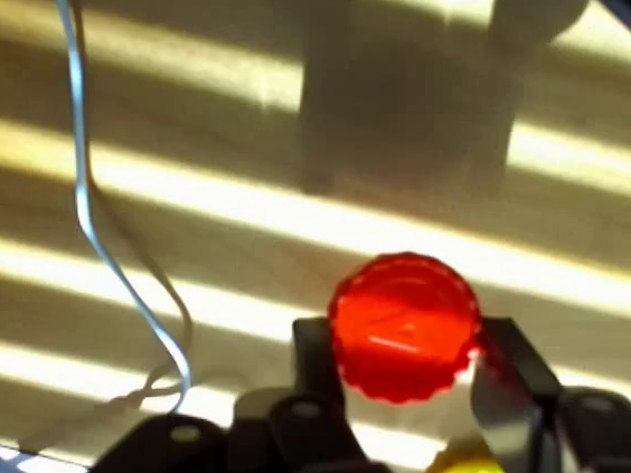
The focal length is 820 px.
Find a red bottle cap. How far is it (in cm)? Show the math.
Position in the image: (404, 328)
Endpoints: (396, 253), (415, 402)
Apparent size = sqrt((415 - 396)^2 + (402 - 253)^2) = 150 px
Physical size ≈ 3.0 cm
Depth = focal length * physical size / apparent size = 820 * 3.0 / 150 = 16.4 cm
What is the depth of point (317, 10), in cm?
16.8
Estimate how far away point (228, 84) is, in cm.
17.4
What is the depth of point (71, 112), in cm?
17.7
